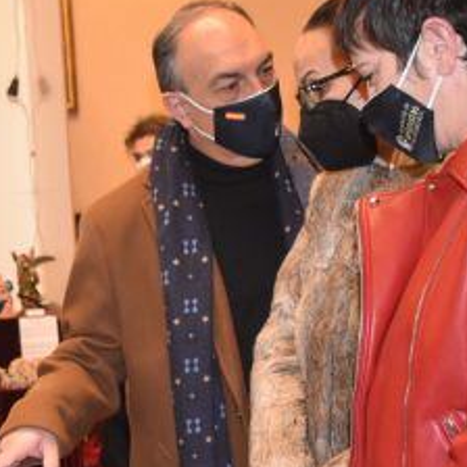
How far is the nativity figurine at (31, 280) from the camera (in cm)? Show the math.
Edge pixels: (33, 250), (33, 308)
True size ~ 28.7 cm
Size in pixels = 308 - 250 = 58 px
Focal length ~ 1360 px
Depth = focal length * true size / size in pixels = 1360 * 28.7 / 58 = 673.0 cm
